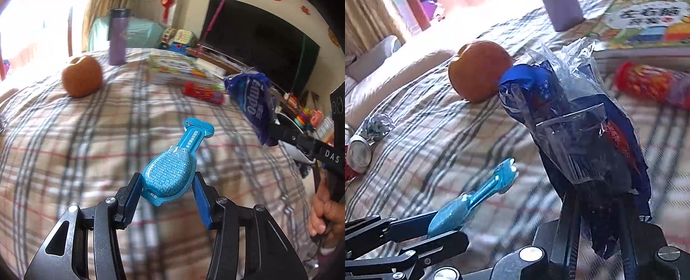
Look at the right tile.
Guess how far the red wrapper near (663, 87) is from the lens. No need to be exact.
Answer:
9 inches.
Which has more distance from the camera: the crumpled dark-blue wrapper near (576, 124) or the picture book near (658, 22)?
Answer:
The picture book.
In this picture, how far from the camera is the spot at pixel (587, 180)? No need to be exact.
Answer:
4 inches.
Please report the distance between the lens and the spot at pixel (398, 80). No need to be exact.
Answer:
62 inches.
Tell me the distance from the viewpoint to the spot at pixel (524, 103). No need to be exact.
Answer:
5 inches.
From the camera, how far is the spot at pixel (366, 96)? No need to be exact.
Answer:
65 inches.
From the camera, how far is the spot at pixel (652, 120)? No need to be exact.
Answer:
9 inches.
